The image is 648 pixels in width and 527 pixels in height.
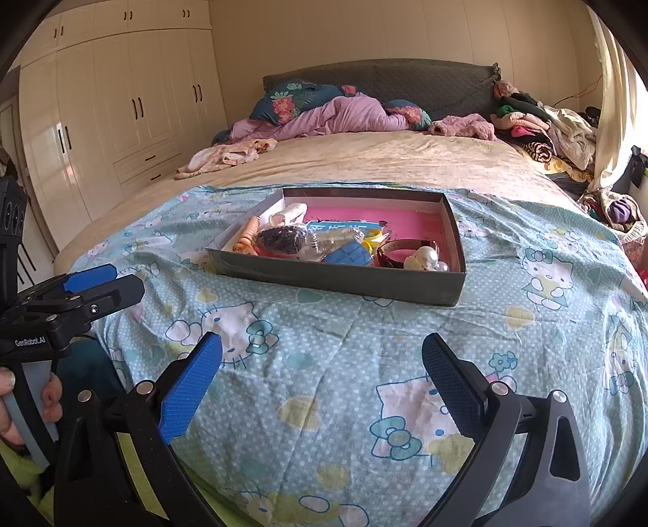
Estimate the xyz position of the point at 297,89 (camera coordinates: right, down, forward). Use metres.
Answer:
(-0.157, -1.143, 1.309)

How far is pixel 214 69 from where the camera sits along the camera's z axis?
6.727 ft

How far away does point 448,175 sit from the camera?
1.858 ft

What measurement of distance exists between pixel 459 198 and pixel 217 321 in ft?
1.527

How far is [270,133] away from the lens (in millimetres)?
1418

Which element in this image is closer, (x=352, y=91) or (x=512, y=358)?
(x=512, y=358)

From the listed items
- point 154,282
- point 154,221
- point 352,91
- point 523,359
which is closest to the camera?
point 523,359

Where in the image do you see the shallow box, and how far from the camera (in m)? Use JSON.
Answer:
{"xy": [336, 283], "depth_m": 0.252}

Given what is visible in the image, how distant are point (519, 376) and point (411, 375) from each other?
0.100m

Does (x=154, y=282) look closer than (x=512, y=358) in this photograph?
No

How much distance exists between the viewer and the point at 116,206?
917 mm

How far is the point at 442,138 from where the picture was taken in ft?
3.434

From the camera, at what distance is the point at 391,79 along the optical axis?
153.9 centimetres

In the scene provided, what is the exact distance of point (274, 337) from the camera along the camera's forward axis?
0.227m

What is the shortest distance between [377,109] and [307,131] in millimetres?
473

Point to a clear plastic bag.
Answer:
(336, 239)

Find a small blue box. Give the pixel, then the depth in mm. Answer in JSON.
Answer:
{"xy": [348, 256], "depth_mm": 256}

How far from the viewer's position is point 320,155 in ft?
2.859

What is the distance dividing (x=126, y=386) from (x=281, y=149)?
46.31 inches

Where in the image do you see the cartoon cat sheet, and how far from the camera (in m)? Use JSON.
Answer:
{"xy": [324, 405], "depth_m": 0.169}

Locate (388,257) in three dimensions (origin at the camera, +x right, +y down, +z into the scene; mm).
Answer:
(73, -10, 268)

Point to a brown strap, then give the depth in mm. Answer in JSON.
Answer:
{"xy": [405, 245], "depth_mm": 291}
